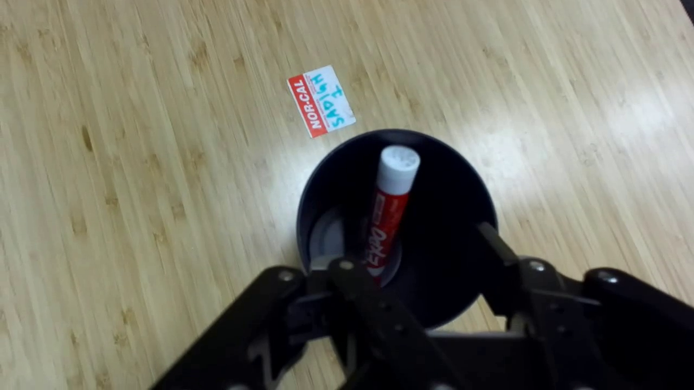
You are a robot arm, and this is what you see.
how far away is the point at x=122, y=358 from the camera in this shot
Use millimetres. ~252mm.
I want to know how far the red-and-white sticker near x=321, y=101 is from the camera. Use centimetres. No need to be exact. ~30cm.
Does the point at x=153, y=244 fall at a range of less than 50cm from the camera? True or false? True.
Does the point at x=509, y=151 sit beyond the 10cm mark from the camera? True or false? True.
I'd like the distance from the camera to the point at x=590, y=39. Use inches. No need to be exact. ~13in.
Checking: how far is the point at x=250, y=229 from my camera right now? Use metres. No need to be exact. ~0.28m.
